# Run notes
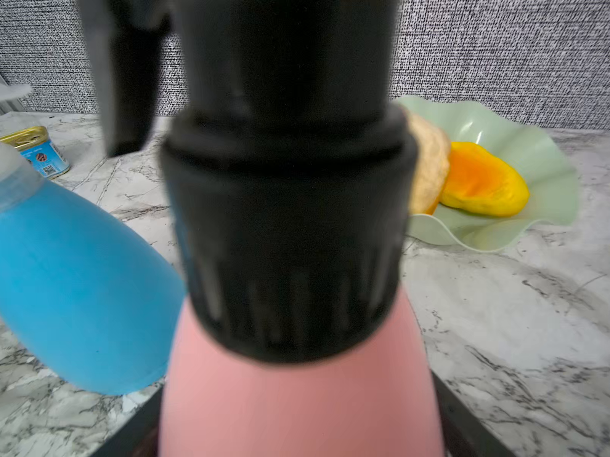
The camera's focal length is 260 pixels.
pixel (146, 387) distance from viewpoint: 7.0 inches
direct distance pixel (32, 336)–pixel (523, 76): 23.0 inches
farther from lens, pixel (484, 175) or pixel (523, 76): Pixel (523, 76)
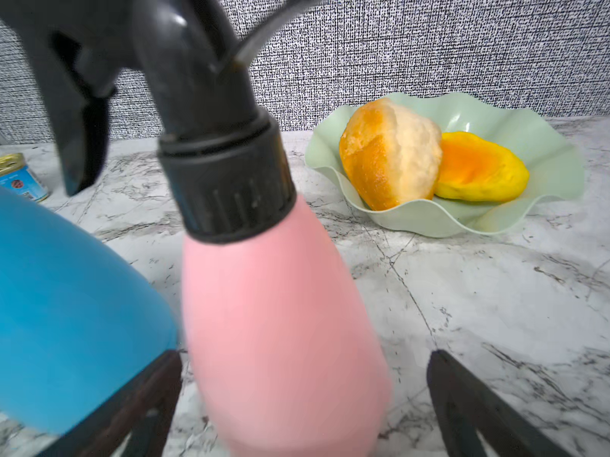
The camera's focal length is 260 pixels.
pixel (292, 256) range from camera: 2.9 inches
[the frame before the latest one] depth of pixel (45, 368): 7.6 inches
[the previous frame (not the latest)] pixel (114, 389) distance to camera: 6.6 inches
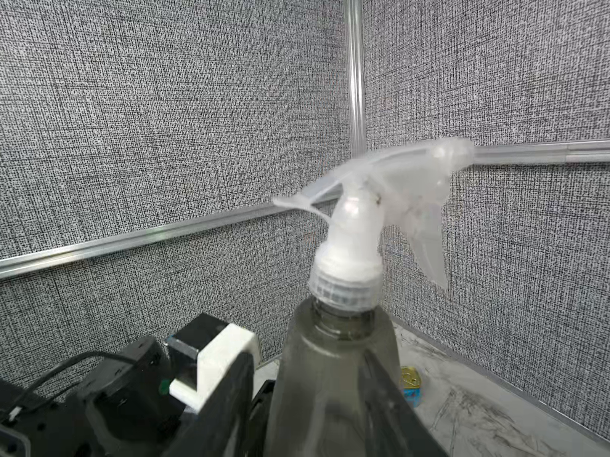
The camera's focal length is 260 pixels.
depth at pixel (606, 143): 14.9 inches
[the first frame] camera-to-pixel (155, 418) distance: 2.5 inches
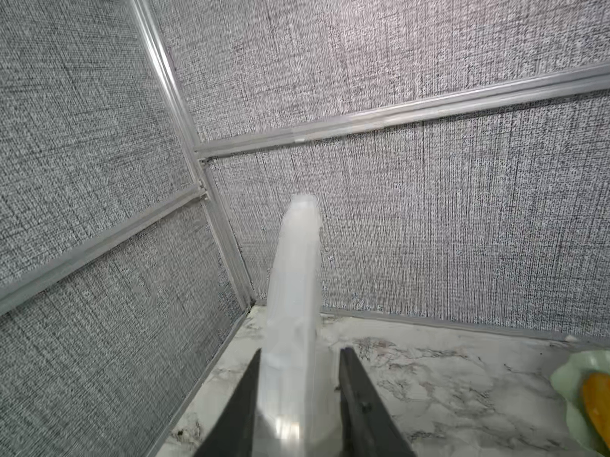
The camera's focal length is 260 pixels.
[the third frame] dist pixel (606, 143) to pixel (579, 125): 1.8 inches
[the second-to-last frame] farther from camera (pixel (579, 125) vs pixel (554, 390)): Pixel (554, 390)
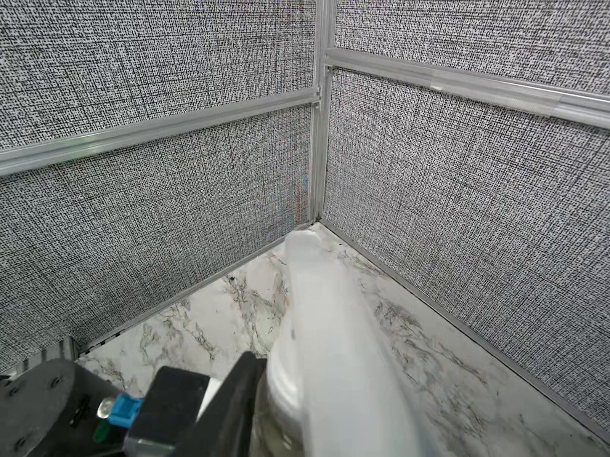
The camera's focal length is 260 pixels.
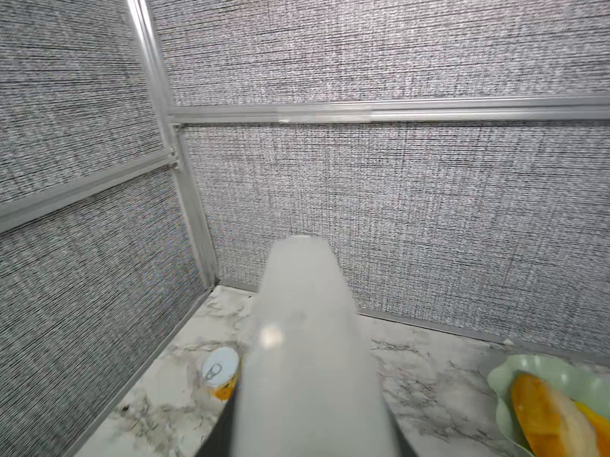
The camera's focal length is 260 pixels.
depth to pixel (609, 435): 15.2 inches
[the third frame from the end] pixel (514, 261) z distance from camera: 20.1 inches
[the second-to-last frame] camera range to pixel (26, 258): 18.1 inches
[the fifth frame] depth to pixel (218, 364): 21.6 inches
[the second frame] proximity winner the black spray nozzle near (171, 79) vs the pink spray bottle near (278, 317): The black spray nozzle
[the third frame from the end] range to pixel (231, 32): 20.0 inches
